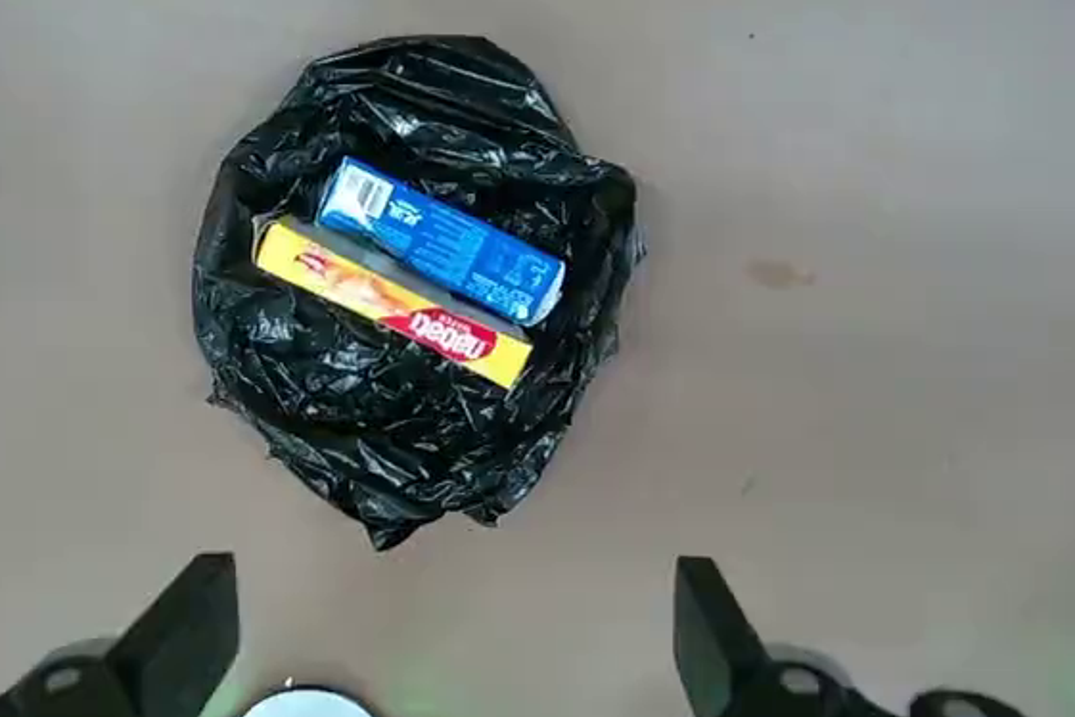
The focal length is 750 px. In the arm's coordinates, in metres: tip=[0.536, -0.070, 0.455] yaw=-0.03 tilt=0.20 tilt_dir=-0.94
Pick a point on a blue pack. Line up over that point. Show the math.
Blue pack: at (439, 244)
Going straight down, the gripper lands at: (429, 244)
Offset right in the image ≈ 0.007 m
Offset up in the image ≈ -0.001 m
Image right, in the arm's axes = (cos(yaw), sin(yaw)) = (cos(-0.03), sin(-0.03)) = (1.000, -0.030)
Image up, in the arm's axes = (-sin(yaw), cos(yaw)) = (0.030, 1.000)
Move = offset right × image right + offset up × image up = 0.007 × (1.000, -0.030) + (-0.001) × (0.030, 1.000) = (0.007, -0.001) m
Goal = tip + move = (0.536, -0.070) + (0.007, -0.001) = (0.543, -0.071) m
Distance to move = √(0.007² + (-0.001)²) = 0.007 m
Already lined up (within 0.02 m)? 0.007 < 0.02, so yes
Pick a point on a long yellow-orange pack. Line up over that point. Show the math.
Long yellow-orange pack: at (391, 303)
Going straight down, the gripper lands at: (429, 244)
Offset right in the image ≈ -0.027 m
Offset up in the image ≈ -0.035 m
Image right, in the arm's axes = (cos(yaw), sin(yaw)) = (cos(-0.03), sin(-0.03)) = (1.000, -0.030)
Image up, in the arm's axes = (-sin(yaw), cos(yaw)) = (0.030, 1.000)
Move = offset right × image right + offset up × image up = -0.027 × (1.000, -0.030) + (-0.035) × (0.030, 1.000) = (-0.028, -0.034) m
Goal = tip + move = (0.536, -0.070) + (-0.028, -0.034) = (0.508, -0.104) m
Distance to move = √((-0.028)² + (-0.034)²) = 0.044 m
Already lined up (within 0.02 m)? 0.044 ≥ 0.02, so no
